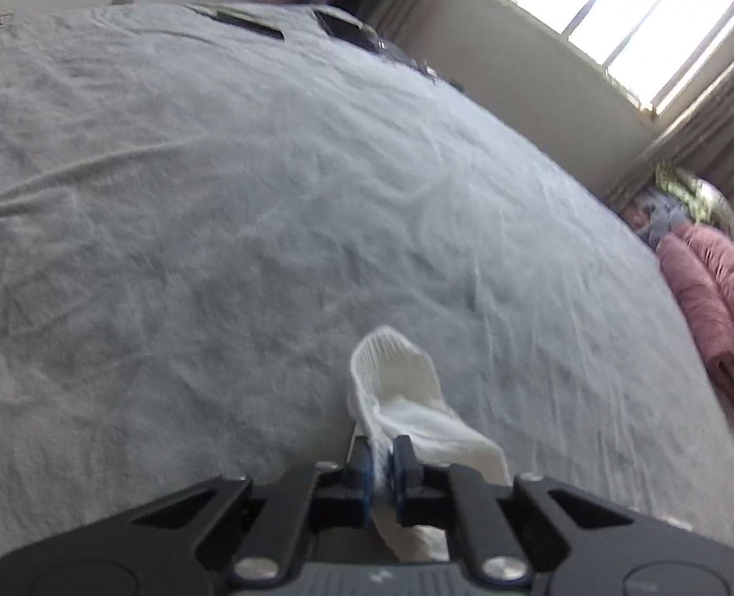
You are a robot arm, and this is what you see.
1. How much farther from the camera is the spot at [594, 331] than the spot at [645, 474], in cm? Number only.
15.9
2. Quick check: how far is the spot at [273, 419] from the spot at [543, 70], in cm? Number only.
245.3
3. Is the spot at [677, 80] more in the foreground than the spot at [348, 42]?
no
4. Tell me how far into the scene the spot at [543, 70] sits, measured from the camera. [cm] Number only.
198.5
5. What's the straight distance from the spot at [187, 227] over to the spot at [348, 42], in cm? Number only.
104.4
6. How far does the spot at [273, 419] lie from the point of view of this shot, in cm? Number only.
21.7
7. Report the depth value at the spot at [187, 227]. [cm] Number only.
28.2
